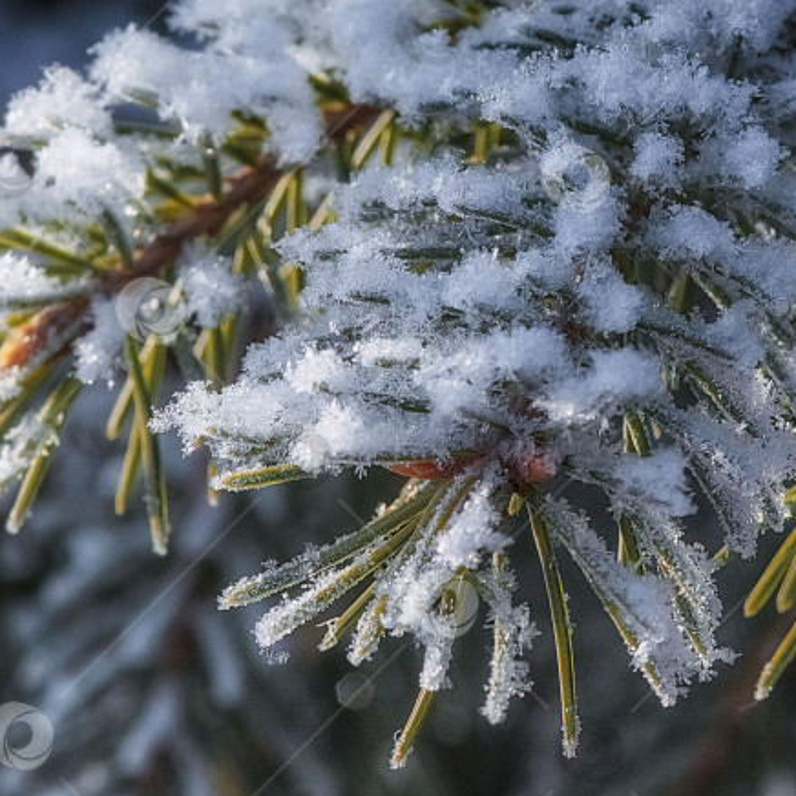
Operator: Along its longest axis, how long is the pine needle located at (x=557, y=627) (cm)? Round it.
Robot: 2
